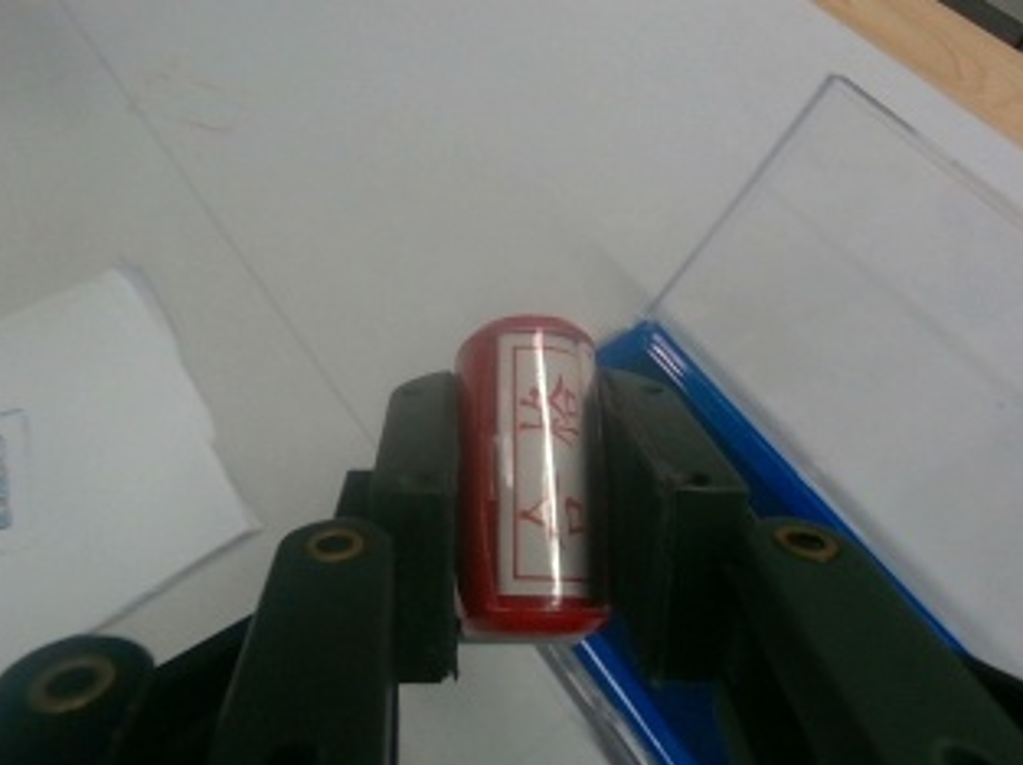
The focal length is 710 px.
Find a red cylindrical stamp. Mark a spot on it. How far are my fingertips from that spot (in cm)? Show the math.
Where the fingertips would meet: pixel (519, 432), depth: about 11.2 cm
Red cylindrical stamp: pixel (524, 367), depth: about 9.4 cm
Ahead = object depth - fingertip depth = 9.4 - 11.2 = -1.8 cm
Right of the fingertips: about -0.1 cm
Down from the fingertips: about -1.0 cm
Distance = sqrt(ahead^2 + right^2 + down^2) = sqrt((-1.8)^2 + (-0.1)^2 + (-1.0)^2) = 2.1 cm
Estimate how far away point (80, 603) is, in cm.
18.7
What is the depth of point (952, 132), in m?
0.301
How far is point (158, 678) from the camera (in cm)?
6.1
